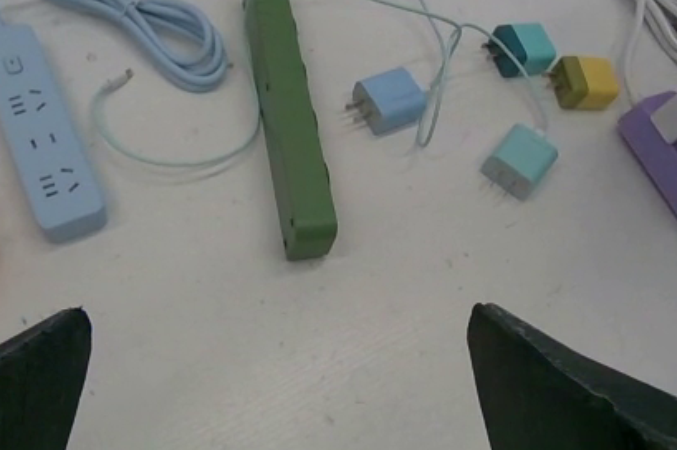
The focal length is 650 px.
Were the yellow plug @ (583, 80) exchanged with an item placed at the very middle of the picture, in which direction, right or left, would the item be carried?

right

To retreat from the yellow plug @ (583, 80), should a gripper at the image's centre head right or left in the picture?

left

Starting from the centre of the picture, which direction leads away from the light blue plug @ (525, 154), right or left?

left

